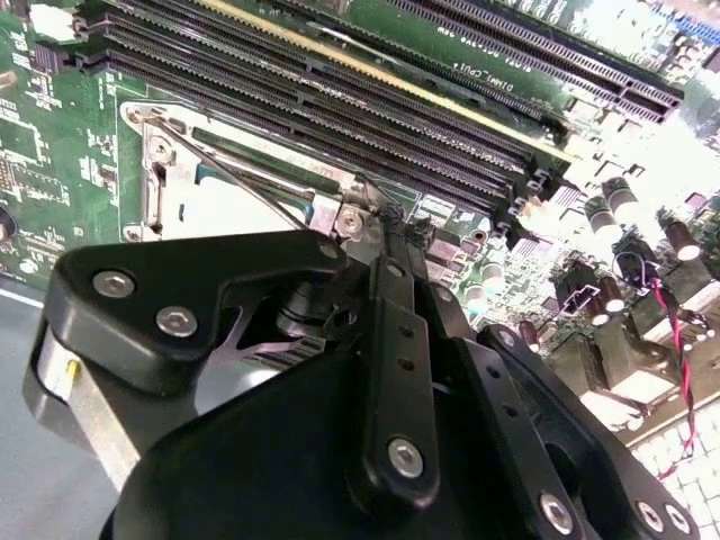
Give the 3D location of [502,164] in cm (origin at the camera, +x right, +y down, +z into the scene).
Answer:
(4.5, -3.2, 13.8)

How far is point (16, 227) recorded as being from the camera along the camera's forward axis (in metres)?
0.197

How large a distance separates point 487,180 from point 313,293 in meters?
0.069

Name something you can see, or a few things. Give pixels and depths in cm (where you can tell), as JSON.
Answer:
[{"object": "cover", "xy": [225, 203], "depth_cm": 15.9}, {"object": "thin lever wire", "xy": [264, 200]}]

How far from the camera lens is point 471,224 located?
15.8 centimetres

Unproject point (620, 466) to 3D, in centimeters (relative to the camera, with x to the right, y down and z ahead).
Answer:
(5.1, 3.8, 8.6)

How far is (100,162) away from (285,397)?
14.0 centimetres

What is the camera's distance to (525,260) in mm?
164

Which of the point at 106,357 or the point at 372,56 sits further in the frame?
the point at 372,56

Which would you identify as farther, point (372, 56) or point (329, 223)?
point (329, 223)

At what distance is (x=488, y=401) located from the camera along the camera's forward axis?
0.266 ft

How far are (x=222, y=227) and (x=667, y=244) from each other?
15.6 cm

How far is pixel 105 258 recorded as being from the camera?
0.249 ft

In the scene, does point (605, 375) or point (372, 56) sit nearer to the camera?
point (372, 56)

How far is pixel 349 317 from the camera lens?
107 mm

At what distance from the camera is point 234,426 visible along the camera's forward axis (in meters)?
0.063

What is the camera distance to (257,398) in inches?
2.75

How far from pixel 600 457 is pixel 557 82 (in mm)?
96
